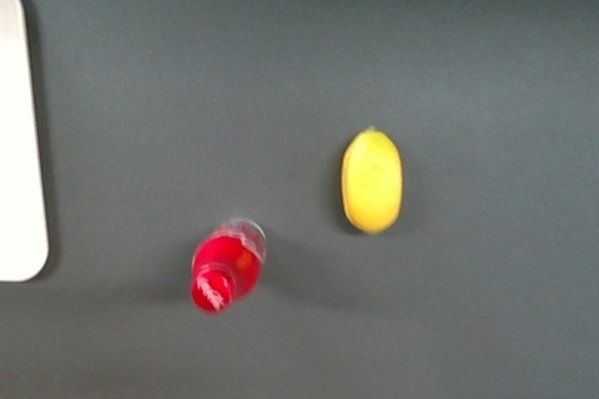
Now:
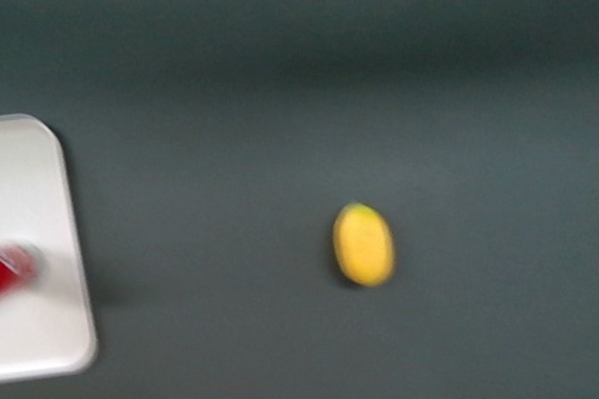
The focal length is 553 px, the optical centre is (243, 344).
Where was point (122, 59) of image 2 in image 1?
out of view
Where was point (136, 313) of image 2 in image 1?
[100, 227]
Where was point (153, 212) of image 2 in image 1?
[129, 108]
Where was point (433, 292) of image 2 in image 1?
[449, 250]
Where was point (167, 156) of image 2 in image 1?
[152, 40]
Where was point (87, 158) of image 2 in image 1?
[57, 30]
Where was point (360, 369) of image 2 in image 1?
[348, 327]
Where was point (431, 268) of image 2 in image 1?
[451, 221]
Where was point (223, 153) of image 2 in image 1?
[220, 45]
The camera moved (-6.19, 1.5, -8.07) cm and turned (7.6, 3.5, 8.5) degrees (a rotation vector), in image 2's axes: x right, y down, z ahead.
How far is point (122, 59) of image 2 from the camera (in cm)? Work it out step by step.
In image 1: out of view, so can't triangulate
Depth by eye ≈ 55.5 cm
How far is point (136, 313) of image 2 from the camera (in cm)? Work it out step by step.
In image 1: (100, 227)
Lens distortion: small
With the camera's turn undone = (100, 227) rotated by (-7.6, -3.5, -8.5) degrees = (56, 325)
Disparity in x = 56 - 136 = -80 px
Pixels from centre = 56 - 243 = -187 px
Depth = (focal length * move right - pixels from centre * move ahead) / disparity = (553 * (-6.19) - (-187) * (-8.07)) / (-80) = (-3423.07 - 1509.09) / (-80) = -4932.16 / (-80) = 61.7 cm
